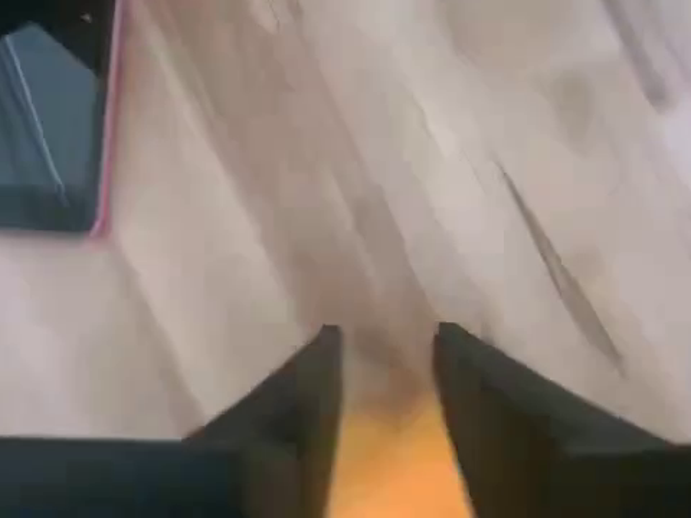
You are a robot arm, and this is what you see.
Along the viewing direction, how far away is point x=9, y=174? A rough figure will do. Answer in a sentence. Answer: Seen from the camera, point x=9, y=174 lies at a depth of 18 cm.
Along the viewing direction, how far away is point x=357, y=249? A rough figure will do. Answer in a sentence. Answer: Seen from the camera, point x=357, y=249 lies at a depth of 19 cm.
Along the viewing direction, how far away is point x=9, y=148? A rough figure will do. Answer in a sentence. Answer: Seen from the camera, point x=9, y=148 lies at a depth of 18 cm.
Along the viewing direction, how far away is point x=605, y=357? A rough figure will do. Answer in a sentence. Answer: Seen from the camera, point x=605, y=357 lies at a depth of 20 cm.
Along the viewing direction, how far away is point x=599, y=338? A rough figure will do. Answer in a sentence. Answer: Seen from the camera, point x=599, y=338 lies at a depth of 20 cm.
